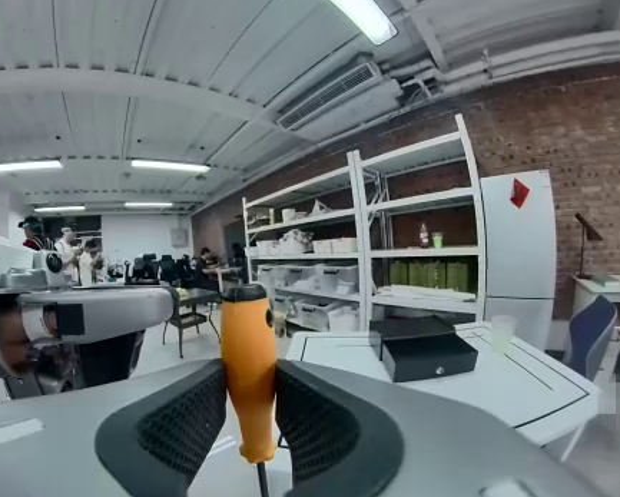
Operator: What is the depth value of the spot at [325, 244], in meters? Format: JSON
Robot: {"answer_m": 2.436}
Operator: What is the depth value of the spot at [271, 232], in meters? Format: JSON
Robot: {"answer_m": 3.565}
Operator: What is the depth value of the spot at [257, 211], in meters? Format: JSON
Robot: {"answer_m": 3.705}
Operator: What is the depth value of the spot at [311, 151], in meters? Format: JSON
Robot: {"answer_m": 3.169}
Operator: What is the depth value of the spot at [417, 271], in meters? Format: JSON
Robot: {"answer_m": 2.049}
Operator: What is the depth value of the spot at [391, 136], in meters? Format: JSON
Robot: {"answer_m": 2.473}
